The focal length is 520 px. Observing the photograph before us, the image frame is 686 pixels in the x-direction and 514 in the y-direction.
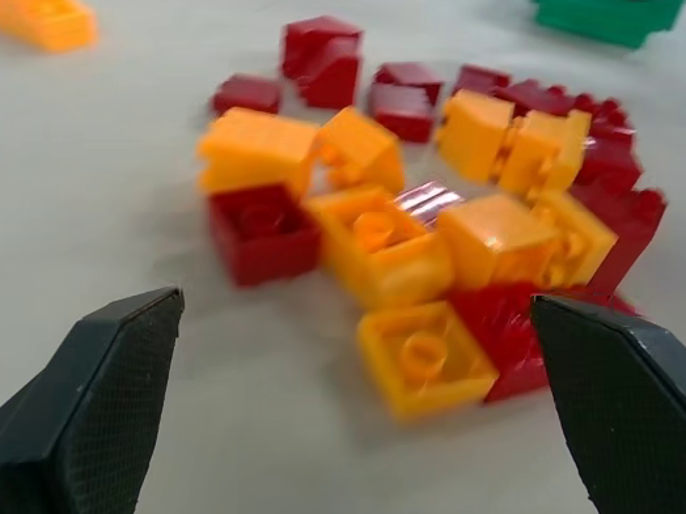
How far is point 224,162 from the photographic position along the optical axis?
8.15 inches

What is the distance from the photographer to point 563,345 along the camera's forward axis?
92mm

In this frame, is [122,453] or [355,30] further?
[355,30]

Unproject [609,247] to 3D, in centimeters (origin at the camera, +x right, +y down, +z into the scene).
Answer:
(9.5, -0.3, 18.7)

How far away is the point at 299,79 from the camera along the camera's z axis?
32.2 centimetres

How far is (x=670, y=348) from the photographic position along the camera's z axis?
73 mm

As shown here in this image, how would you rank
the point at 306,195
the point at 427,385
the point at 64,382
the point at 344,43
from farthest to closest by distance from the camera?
the point at 344,43 > the point at 306,195 > the point at 427,385 > the point at 64,382

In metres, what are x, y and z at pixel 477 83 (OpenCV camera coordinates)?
(0.077, -0.100, 0.304)

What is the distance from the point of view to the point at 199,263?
0.198 meters

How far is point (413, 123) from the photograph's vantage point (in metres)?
0.287

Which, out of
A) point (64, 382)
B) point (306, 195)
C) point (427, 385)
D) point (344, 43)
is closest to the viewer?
point (64, 382)

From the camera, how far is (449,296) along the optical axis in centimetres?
17.9

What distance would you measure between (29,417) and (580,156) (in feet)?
0.803

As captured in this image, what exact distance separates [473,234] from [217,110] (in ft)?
0.552

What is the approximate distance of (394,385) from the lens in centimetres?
14.9

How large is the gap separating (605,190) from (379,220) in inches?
4.06

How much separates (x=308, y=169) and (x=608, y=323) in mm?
152

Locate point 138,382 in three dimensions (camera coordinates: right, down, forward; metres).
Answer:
(-0.031, 0.019, 0.076)

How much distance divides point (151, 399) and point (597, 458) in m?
0.071

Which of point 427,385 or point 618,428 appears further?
point 427,385

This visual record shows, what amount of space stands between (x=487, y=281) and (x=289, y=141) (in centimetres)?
9.7

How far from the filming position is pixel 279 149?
206mm
